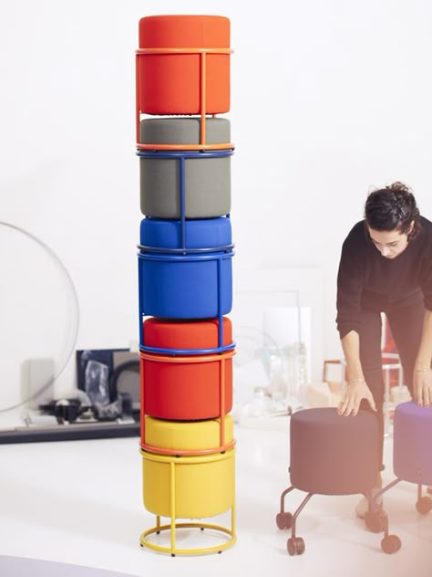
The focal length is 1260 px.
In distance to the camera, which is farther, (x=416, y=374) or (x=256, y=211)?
(x=256, y=211)

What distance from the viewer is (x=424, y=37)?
6.28 metres

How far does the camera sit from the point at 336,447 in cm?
428

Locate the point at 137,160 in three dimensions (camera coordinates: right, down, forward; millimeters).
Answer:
(-382, -621, 6125)

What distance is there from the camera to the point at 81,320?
618 cm

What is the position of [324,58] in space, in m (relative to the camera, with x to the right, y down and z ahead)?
(0.54, -1.13, 6.23)

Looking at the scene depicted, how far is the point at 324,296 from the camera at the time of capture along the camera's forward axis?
6340 millimetres

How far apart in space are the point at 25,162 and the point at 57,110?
29cm

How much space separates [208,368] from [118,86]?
2.36 meters

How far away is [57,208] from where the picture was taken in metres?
6.11

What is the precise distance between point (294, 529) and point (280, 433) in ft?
5.58

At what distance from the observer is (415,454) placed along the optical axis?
435 centimetres

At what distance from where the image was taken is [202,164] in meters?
4.07

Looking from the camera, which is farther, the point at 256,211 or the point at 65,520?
the point at 256,211

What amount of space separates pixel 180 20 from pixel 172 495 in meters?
1.53

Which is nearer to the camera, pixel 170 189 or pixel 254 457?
pixel 170 189

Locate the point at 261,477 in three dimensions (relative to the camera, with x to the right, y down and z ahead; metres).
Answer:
(0.18, 0.77, 5.18)

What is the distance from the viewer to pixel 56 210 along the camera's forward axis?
6.11 meters

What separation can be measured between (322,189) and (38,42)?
1.56 metres

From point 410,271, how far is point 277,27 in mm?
2158

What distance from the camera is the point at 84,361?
6.18 m
